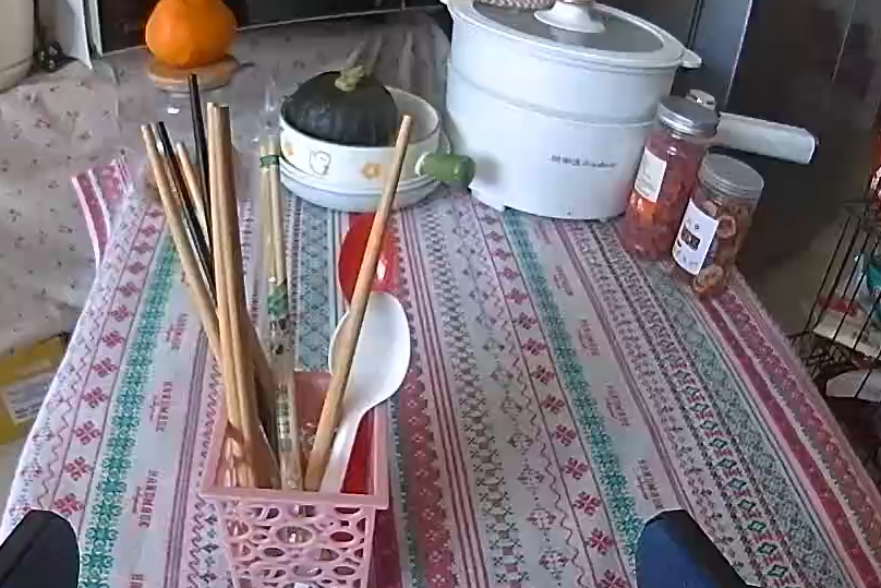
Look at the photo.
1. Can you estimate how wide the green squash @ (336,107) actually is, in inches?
4.1in
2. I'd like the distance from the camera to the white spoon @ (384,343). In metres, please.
The depth is 0.298m.
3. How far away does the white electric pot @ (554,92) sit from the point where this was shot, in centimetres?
Close to 53.5cm.
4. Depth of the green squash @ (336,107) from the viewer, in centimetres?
That's 57.7cm.
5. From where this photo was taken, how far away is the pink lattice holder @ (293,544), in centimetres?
Somewhere near 29.3cm.
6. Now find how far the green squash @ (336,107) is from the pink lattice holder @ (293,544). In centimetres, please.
Close to 40.9cm.
